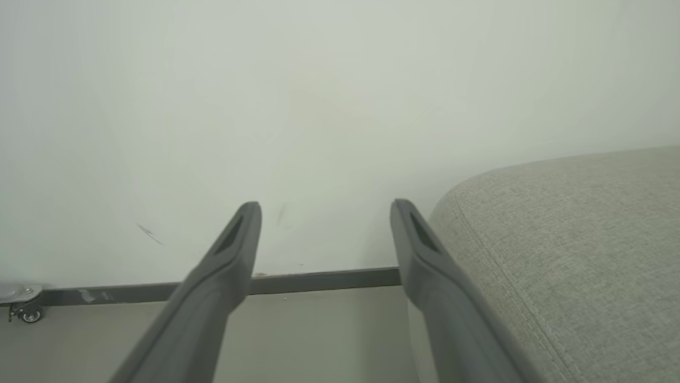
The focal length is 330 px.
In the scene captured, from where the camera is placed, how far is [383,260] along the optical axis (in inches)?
26.33

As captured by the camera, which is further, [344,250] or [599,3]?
[344,250]

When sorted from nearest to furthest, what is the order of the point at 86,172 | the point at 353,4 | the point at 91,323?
the point at 353,4 → the point at 86,172 → the point at 91,323

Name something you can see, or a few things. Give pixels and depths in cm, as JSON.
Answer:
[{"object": "small castor", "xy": [27, 311], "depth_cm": 62.8}, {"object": "white wall", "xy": [283, 61], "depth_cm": 49.3}]

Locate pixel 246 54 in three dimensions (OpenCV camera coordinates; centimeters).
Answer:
(-13.6, -20.0, 48.7)

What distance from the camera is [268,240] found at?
635mm

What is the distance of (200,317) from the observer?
68 millimetres

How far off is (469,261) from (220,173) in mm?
441

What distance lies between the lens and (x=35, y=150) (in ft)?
1.76

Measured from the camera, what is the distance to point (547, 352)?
18.9cm

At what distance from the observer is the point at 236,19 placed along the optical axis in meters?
0.47

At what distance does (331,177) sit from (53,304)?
73.0 cm

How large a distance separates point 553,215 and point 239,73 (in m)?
0.44

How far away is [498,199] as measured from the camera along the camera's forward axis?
0.30 m

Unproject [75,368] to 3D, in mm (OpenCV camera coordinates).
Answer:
(-505, 335, 536)

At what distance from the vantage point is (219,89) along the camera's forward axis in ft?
1.66

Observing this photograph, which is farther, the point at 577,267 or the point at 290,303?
the point at 290,303

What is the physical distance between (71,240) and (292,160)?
0.51 metres
